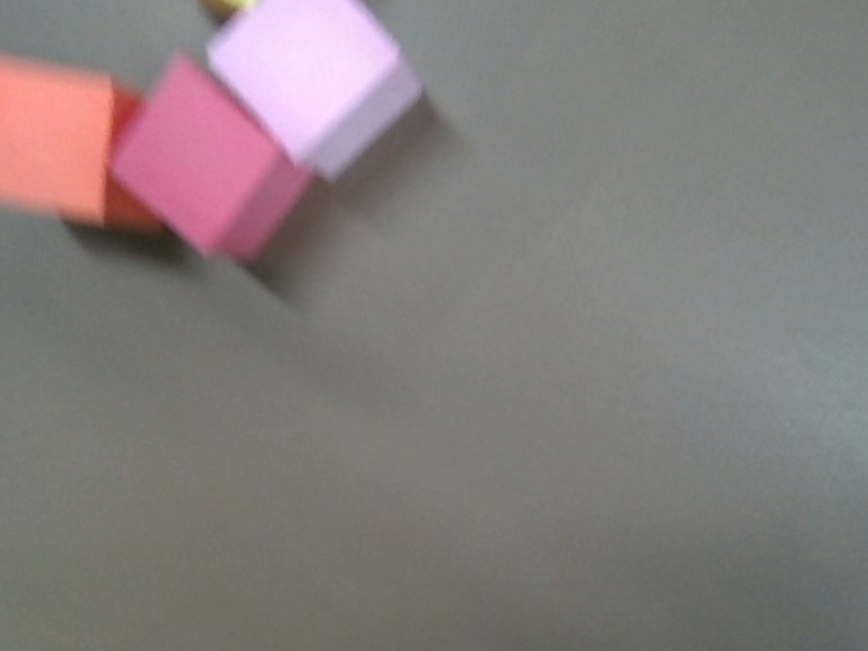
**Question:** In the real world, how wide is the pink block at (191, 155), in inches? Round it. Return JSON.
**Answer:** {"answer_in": 3}

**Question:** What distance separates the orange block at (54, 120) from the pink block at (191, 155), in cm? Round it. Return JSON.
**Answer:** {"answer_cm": 7}

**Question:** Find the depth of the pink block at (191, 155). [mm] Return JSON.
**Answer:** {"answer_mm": 327}

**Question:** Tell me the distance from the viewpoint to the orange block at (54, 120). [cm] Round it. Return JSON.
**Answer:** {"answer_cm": 33}

